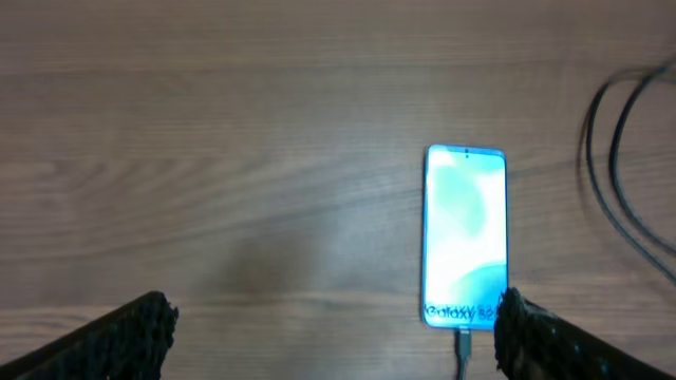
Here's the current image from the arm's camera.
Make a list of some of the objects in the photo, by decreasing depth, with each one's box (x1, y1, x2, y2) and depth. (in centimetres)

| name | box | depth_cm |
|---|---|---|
| black cable | [608, 65, 676, 256] | 32.2 |
| blue smartphone | [421, 145, 509, 330] | 29.9 |
| black cable | [455, 329, 471, 380] | 28.9 |

